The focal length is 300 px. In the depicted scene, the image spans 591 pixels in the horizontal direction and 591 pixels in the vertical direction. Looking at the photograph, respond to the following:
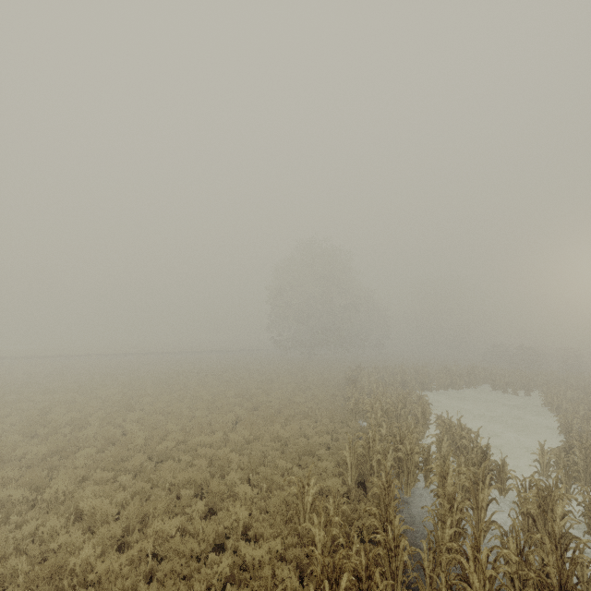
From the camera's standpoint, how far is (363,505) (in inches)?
303

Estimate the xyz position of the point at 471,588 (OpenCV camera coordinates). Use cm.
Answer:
(296, 493, 497)

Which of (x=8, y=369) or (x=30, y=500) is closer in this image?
(x=30, y=500)

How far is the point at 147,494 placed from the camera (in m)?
8.45

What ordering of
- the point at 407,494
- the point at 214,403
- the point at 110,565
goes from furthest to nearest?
1. the point at 214,403
2. the point at 407,494
3. the point at 110,565

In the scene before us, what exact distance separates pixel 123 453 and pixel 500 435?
19.1 meters

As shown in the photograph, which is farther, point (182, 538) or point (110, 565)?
point (182, 538)

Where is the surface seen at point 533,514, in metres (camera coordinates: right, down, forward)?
(5.85, 5.40, 7.27)

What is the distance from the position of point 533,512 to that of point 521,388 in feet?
86.2

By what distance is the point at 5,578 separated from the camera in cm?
544

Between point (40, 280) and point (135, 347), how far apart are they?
113 ft

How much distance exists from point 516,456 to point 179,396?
1840 centimetres

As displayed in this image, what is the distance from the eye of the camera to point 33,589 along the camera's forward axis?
17.3 ft

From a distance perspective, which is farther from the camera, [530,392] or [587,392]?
[530,392]

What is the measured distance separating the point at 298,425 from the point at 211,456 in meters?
5.31

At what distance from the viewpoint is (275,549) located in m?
6.12

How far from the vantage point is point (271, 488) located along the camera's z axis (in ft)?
29.9

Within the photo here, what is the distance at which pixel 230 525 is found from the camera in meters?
7.05

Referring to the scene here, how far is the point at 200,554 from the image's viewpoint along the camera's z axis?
6492 mm

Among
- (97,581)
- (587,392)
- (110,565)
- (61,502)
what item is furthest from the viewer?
(587,392)

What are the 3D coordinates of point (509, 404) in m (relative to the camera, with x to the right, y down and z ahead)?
(17.57, 8.99, 24.28)
